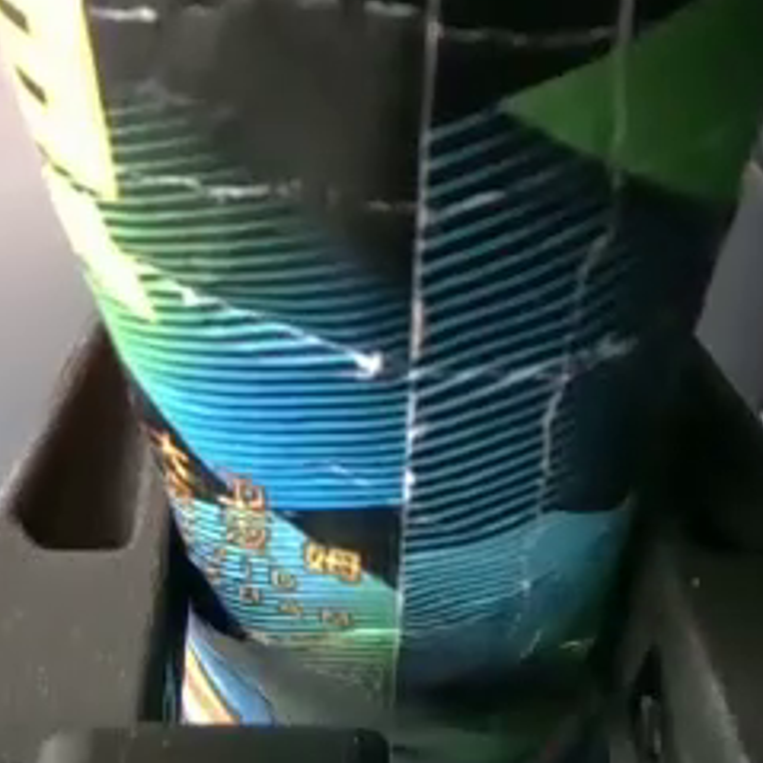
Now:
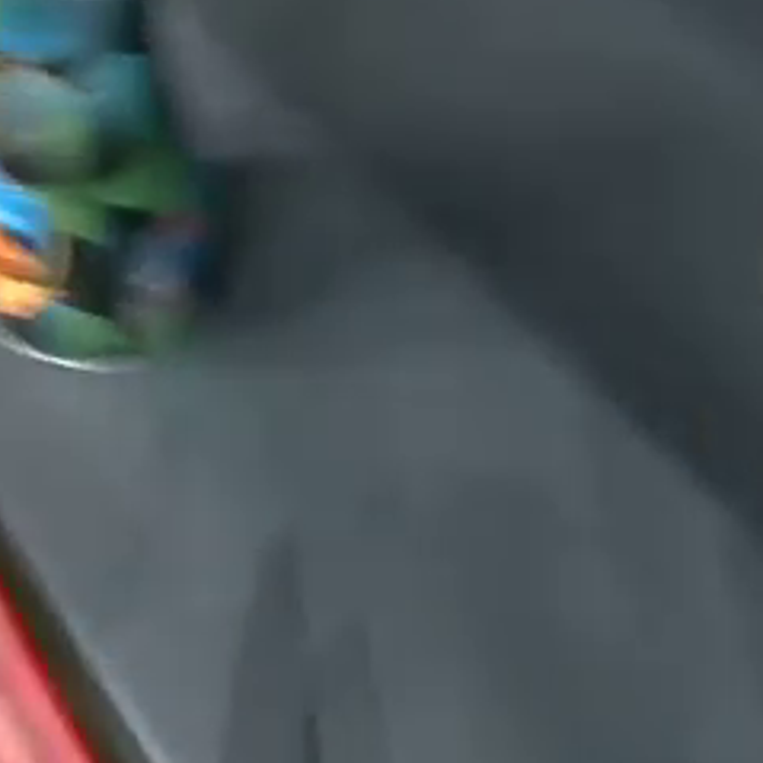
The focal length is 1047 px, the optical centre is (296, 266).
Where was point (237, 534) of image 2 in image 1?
out of view
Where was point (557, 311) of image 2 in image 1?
out of view
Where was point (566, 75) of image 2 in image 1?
out of view
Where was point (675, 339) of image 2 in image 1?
out of view
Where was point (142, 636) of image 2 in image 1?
out of view
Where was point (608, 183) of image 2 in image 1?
out of view
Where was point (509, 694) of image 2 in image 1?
out of view
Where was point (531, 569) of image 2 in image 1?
out of view
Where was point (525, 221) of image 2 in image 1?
out of view
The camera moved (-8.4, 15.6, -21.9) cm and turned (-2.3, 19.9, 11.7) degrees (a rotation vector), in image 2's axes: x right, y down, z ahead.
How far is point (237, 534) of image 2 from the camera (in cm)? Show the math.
Match in image 1: out of view, so can't triangulate
Estimated depth: about 22.9 cm
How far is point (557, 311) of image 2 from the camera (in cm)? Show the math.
Match in image 1: out of view, so can't triangulate
Estimated depth: about 27.0 cm
